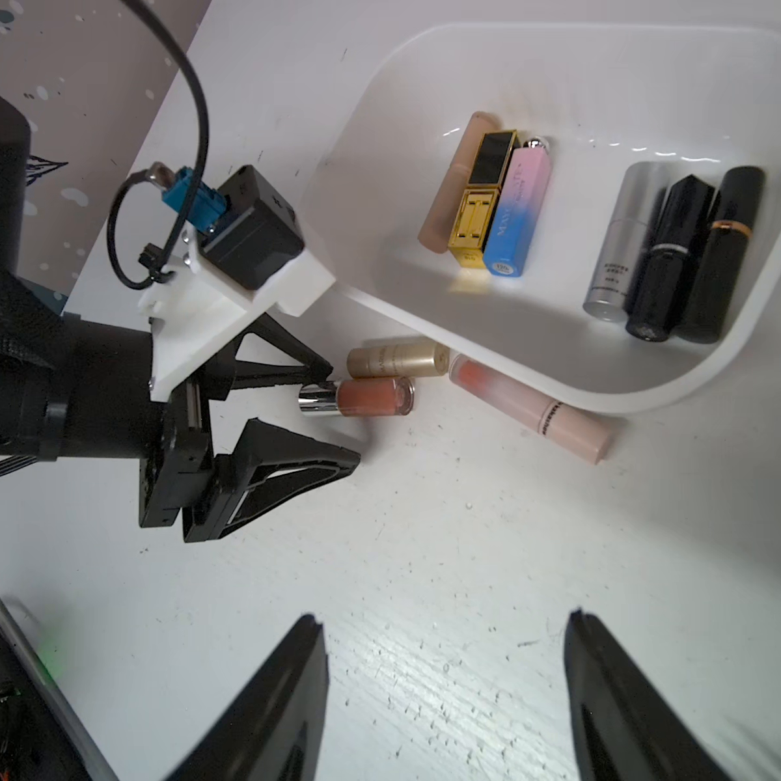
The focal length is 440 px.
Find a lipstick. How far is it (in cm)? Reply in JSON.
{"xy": [668, 264], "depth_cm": 21.2}
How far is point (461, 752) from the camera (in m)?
0.210
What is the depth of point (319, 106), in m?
0.395
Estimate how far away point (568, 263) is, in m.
0.251
